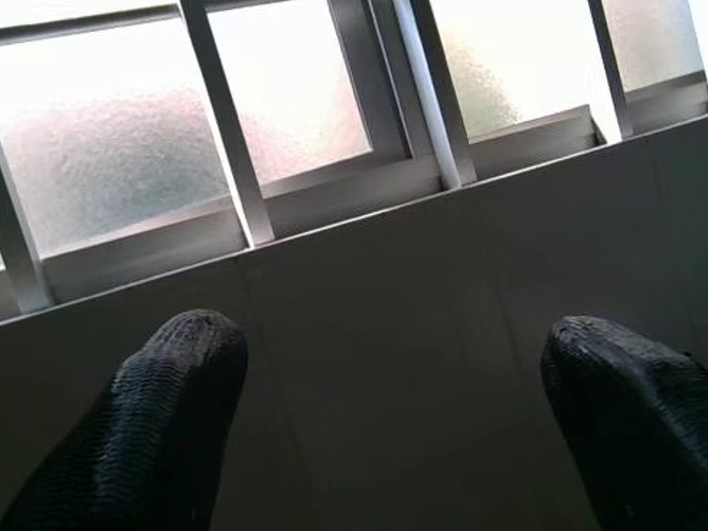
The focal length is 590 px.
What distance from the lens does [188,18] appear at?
1.510ft

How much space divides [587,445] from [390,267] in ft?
1.138

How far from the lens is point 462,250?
456 mm

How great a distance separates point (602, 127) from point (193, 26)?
418mm

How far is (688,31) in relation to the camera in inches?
27.16

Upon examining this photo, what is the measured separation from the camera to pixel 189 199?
50.1 cm

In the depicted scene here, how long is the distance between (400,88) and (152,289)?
0.304 meters

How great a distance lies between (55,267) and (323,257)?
194 millimetres

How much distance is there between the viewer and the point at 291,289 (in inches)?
16.02

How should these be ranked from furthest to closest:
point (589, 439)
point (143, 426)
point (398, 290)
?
point (398, 290) → point (589, 439) → point (143, 426)

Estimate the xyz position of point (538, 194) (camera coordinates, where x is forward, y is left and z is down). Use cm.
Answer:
(48.1, -15.1, -5.8)

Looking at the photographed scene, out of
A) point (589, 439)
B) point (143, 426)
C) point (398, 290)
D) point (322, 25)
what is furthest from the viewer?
point (322, 25)

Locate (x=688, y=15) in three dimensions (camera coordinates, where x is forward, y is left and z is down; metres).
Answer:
(0.689, -0.393, -0.294)

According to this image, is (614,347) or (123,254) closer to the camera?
(614,347)

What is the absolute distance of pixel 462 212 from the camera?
0.455 meters

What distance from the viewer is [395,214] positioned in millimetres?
435

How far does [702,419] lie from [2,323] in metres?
0.370

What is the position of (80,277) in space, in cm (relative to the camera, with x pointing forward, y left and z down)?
(43.2, 20.2, 0.9)

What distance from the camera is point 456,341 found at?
45.5cm

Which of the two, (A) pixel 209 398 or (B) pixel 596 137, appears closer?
(A) pixel 209 398

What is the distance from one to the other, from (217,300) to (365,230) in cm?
11.6

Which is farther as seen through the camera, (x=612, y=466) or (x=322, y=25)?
(x=322, y=25)

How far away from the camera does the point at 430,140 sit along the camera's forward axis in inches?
21.76
